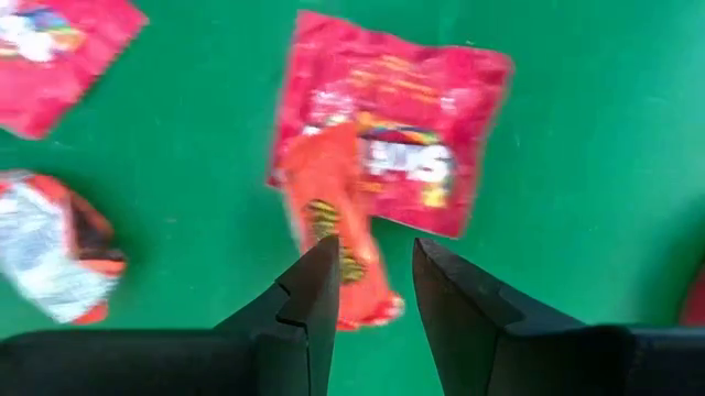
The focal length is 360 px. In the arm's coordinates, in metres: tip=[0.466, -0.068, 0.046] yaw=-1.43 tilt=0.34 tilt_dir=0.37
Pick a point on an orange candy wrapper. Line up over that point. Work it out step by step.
Orange candy wrapper: at (322, 171)
Spot straight below the gripper: (383, 238)
Error right in the image ~ -0.022 m
Error up in the image ~ 0.027 m
Image right, in the arm's axes = (cos(yaw), sin(yaw)) = (cos(-1.43), sin(-1.43)) = (0.140, -0.990)
Image up, in the arm's axes = (-sin(yaw), cos(yaw)) = (0.990, 0.140)
Move = error right * image right + error up * image up = -0.022 * (0.140, -0.990) + 0.027 * (0.990, 0.140) = (0.024, 0.026) m
Target = tip + move = (0.466, -0.068) + (0.024, 0.026) = (0.490, -0.042) m
Length of the move = sqrt(0.024**2 + 0.026**2) = 0.035 m
Lined up before moving (within 0.02 m)? 0.035 >= 0.02, so no
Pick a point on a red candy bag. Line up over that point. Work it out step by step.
Red candy bag: at (64, 36)
Spot straight below the gripper: (383, 238)
Error right in the image ~ -0.127 m
Error up in the image ~ 0.082 m
Image right, in the arm's axes = (cos(yaw), sin(yaw)) = (cos(-1.43), sin(-1.43)) = (0.140, -0.990)
Image up, in the arm's axes = (-sin(yaw), cos(yaw)) = (0.990, 0.140)
Move = error right * image right + error up * image up = -0.127 * (0.140, -0.990) + 0.082 * (0.990, 0.140) = (0.063, 0.137) m
Target = tip + move = (0.466, -0.068) + (0.063, 0.137) = (0.529, 0.069) m
Length of the move = sqrt(0.063**2 + 0.137**2) = 0.151 m
Lined up before moving (within 0.02 m)? 0.151 >= 0.02, so no
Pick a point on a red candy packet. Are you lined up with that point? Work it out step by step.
Red candy packet: at (420, 92)
Spot straight below the gripper: (383, 238)
Error right in the image ~ 0.013 m
Error up in the image ~ 0.058 m
Image right, in the arm's axes = (cos(yaw), sin(yaw)) = (cos(-1.43), sin(-1.43)) = (0.140, -0.990)
Image up, in the arm's axes = (-sin(yaw), cos(yaw)) = (0.990, 0.140)
Move = error right * image right + error up * image up = 0.013 * (0.140, -0.990) + 0.058 * (0.990, 0.140) = (0.059, -0.005) m
Target = tip + move = (0.466, -0.068) + (0.059, -0.005) = (0.525, -0.073) m
Length of the move = sqrt(0.059**2 + (-0.005)**2) = 0.059 m
Lined up (within 0.02 m)? 0.059 >= 0.02, so no
